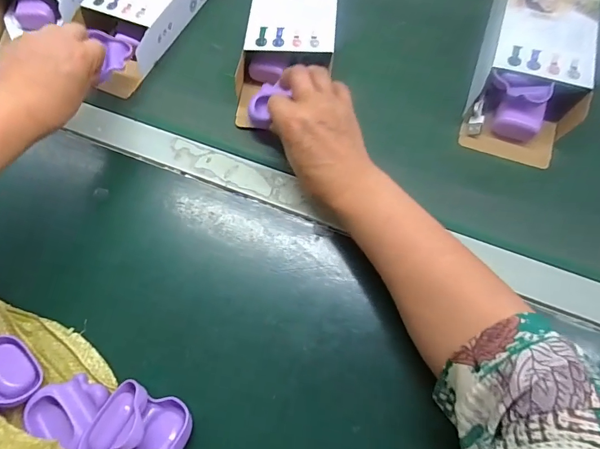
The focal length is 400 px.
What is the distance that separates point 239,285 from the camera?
37.8 cm

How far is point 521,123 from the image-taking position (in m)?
0.424

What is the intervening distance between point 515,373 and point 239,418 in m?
0.220

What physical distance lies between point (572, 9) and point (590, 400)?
1.301 feet

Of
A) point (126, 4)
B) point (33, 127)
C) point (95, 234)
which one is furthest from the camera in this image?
point (126, 4)

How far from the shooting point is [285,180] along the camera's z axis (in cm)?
41.4

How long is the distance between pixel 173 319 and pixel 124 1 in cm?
36.3

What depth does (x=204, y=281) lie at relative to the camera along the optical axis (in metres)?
0.380

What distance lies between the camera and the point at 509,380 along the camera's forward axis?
268mm

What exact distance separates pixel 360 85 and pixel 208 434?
412mm

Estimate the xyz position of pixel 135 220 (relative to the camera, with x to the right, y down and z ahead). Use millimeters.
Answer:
(-169, -4, 397)

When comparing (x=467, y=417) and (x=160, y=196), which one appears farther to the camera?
(x=160, y=196)

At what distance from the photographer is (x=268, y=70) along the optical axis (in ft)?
1.472

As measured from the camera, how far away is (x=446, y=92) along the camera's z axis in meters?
0.470

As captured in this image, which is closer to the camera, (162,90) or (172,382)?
(172,382)

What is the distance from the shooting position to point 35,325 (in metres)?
0.348

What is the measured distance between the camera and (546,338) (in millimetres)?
276

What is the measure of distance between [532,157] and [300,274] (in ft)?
0.899

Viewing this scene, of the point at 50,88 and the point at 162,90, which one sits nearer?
the point at 50,88

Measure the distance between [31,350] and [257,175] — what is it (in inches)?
10.40

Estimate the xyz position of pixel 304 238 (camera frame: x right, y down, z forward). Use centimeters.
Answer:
(0.4, 1.3, 39.2)

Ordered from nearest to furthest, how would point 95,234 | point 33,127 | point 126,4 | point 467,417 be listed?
1. point 467,417
2. point 33,127
3. point 95,234
4. point 126,4

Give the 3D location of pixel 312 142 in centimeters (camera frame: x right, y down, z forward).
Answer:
(1.0, -7.2, 35.0)
